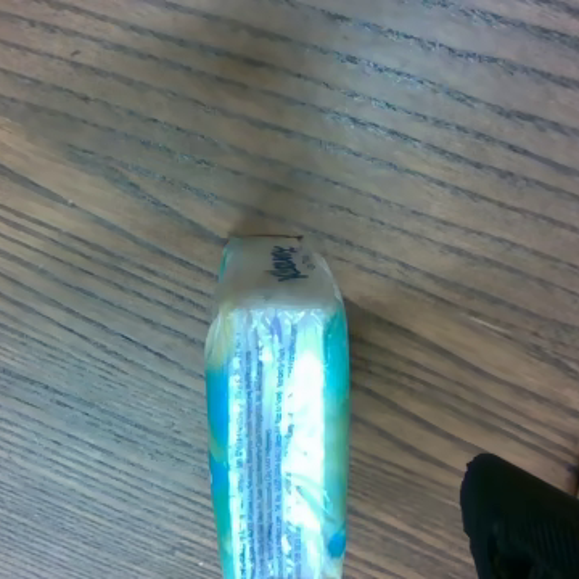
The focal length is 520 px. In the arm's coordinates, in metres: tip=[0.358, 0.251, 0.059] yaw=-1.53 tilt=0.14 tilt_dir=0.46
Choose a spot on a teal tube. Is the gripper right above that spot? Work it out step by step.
Teal tube: pixel (280, 420)
Going straight down, the gripper lands at: (215, 440)
Error right in the image ≈ 0.013 m
Error up in the image ≈ 0.004 m
Image right, in the arm's axes = (cos(yaw), sin(yaw)) = (cos(-1.53), sin(-1.53)) = (0.041, -0.999)
Image up, in the arm's axes = (-sin(yaw), cos(yaw)) = (0.999, 0.041)
Move = error right · image right + error up · image up = 0.013 · (0.041, -0.999) + 0.004 · (0.999, 0.041) = (0.005, -0.013) m
Goal = tip + move = (0.358, 0.251) + (0.005, -0.013) = (0.363, 0.238) m
Length of the move = √(0.005² + (-0.013)²) = 0.014 m
Lined up (within 0.02 m)? 0.014 < 0.02, so yes
